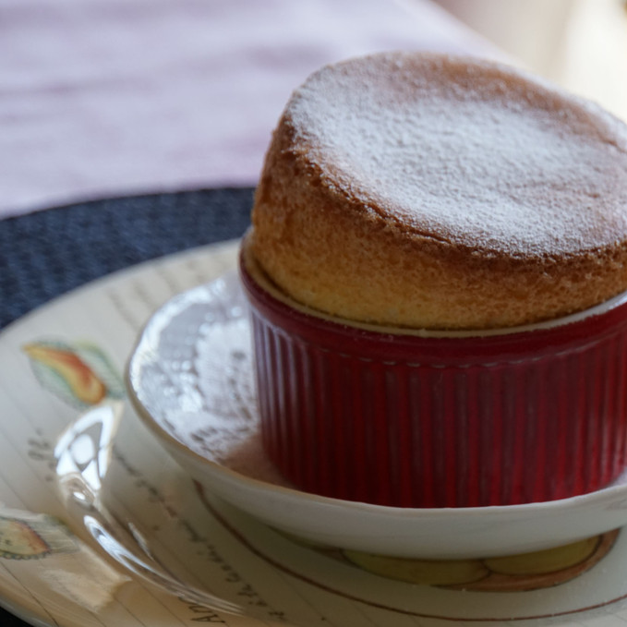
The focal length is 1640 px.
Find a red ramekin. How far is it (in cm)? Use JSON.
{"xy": [452, 401], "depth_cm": 34.7}
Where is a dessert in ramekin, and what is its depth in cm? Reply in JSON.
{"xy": [452, 286], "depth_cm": 33.6}
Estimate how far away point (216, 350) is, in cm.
41.5
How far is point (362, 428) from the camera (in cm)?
35.5
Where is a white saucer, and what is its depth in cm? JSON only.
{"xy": [240, 472], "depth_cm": 37.7}
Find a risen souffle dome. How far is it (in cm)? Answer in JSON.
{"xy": [454, 196], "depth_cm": 35.1}
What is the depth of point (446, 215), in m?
0.34
